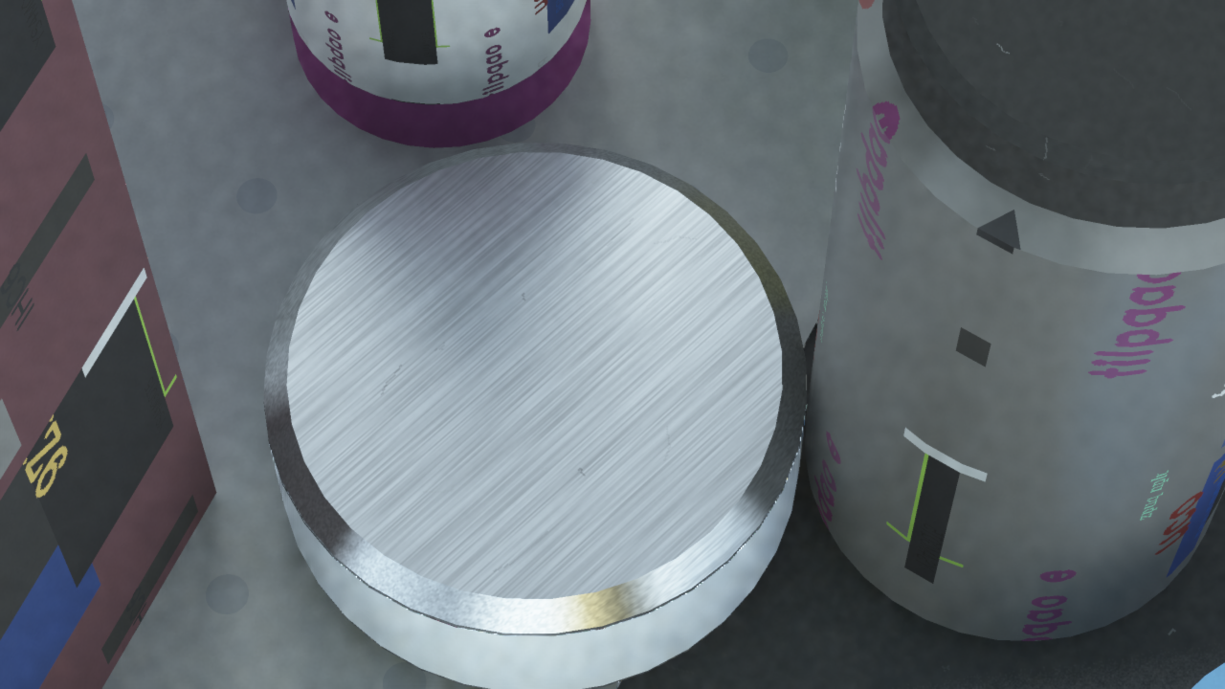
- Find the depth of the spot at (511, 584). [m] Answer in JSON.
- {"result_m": 0.472}
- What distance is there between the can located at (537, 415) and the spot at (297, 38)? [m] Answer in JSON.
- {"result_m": 0.097}
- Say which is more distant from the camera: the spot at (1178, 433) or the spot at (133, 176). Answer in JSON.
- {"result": "spot at (133, 176)"}
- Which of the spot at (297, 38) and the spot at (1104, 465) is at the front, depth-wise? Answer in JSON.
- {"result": "spot at (1104, 465)"}
